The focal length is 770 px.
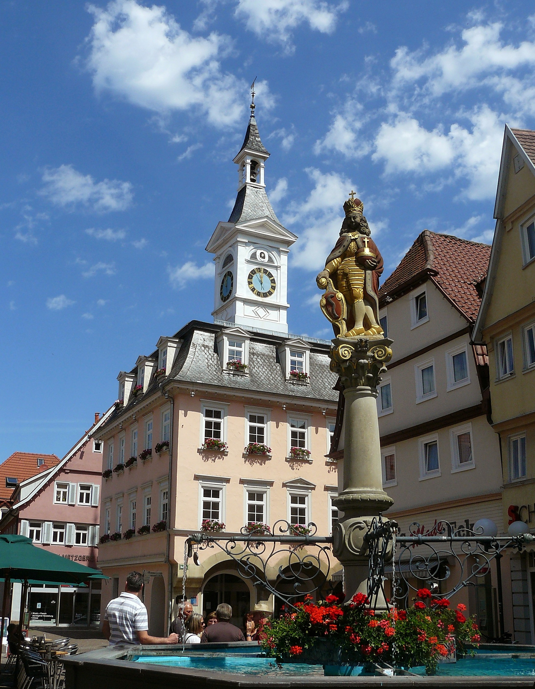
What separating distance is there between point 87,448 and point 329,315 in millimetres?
41022

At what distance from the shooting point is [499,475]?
20.5 metres

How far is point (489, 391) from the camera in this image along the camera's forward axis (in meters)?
21.2

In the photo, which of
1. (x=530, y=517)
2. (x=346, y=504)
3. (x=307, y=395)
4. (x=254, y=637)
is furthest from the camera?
(x=307, y=395)

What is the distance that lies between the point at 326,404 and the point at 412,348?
11934mm

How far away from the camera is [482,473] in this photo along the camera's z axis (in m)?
21.3

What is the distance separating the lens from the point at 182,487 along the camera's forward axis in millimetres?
32281

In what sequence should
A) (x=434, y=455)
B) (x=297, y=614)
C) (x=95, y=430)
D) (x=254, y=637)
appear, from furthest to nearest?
1. (x=95, y=430)
2. (x=434, y=455)
3. (x=254, y=637)
4. (x=297, y=614)

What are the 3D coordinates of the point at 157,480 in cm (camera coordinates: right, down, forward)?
(-486, 601, 3428)

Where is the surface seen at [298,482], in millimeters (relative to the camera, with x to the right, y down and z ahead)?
(1419, 6249, 35031)

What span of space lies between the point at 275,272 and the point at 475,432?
93.9 feet

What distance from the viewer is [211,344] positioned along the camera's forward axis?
3644 centimetres

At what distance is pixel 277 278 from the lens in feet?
161

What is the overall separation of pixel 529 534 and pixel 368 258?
13.6ft

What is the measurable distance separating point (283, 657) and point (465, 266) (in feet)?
66.5

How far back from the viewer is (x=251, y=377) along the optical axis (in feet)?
119

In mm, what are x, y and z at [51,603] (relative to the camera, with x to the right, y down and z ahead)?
(-12902, 15425, 46125)

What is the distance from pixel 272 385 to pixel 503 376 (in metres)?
17.0

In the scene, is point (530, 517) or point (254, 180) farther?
point (254, 180)

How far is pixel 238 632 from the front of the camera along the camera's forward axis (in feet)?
35.9

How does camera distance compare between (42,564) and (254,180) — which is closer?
(42,564)

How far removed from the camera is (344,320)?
34.9 feet
